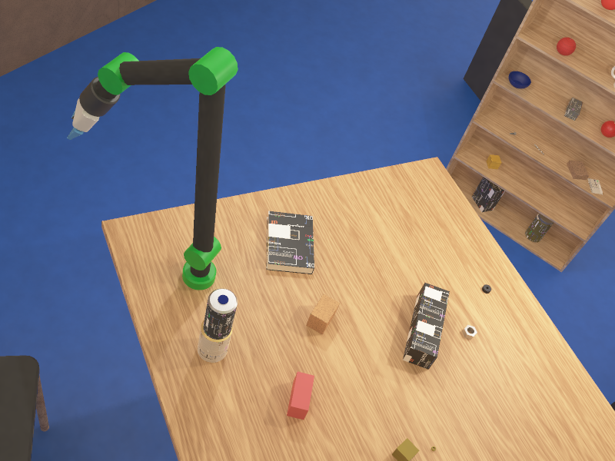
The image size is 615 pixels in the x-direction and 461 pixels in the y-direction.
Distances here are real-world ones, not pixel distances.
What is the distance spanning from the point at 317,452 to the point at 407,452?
0.684 feet

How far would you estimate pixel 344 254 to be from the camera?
6.576 ft

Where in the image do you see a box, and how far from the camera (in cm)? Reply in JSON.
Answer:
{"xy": [322, 314], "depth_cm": 179.2}

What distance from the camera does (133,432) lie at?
2.433 metres

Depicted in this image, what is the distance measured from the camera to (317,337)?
1815 mm

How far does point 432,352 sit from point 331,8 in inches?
119.32

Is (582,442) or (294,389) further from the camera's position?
(582,442)

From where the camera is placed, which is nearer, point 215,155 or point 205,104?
point 205,104

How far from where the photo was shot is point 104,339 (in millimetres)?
2630

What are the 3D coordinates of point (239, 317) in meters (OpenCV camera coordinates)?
(-0.175, 0.224, 1.804)

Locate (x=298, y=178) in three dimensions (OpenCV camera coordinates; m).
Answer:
(-0.042, -0.248, 3.352)

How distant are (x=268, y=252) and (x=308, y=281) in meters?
0.135

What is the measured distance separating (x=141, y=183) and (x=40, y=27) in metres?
0.979

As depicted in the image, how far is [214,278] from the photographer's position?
5.999 feet

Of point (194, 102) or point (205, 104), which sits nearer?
point (205, 104)

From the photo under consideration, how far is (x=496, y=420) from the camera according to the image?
1.771 meters

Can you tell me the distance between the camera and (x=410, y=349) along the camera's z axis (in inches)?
70.12

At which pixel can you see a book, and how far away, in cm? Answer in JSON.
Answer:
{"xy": [290, 243], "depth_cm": 195.3}

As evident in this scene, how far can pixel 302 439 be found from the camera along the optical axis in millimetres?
1634
